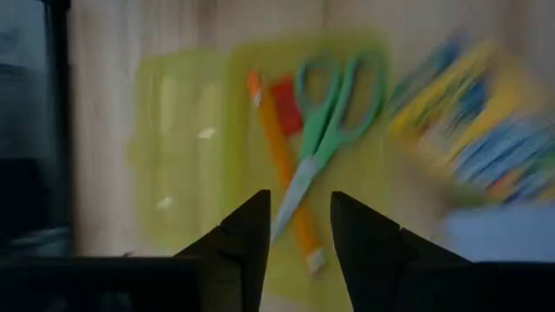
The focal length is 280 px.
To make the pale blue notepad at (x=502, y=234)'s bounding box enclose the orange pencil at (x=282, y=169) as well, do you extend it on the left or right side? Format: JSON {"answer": "left"}
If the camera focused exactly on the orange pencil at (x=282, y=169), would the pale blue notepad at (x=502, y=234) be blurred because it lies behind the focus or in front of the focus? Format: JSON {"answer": "in front of the focus"}
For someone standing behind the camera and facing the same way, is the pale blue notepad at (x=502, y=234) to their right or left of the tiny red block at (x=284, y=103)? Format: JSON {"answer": "right"}
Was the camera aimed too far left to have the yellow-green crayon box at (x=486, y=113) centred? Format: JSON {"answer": "yes"}
